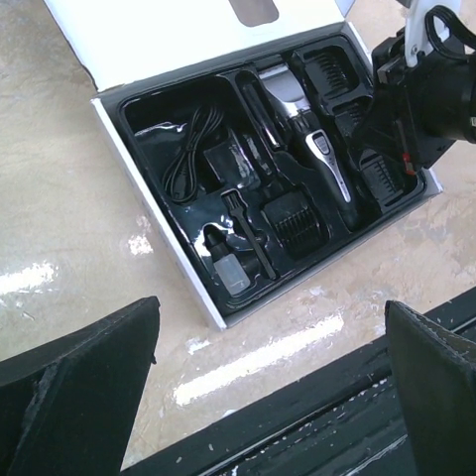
If the white lid were spun around to face directly away from the small bottle @ (233, 277), which side of the picture would it be facing, right or left? -> left
If you cut the picture in two and binned the half with the white lid, which half, right or left, did you bin? -> left
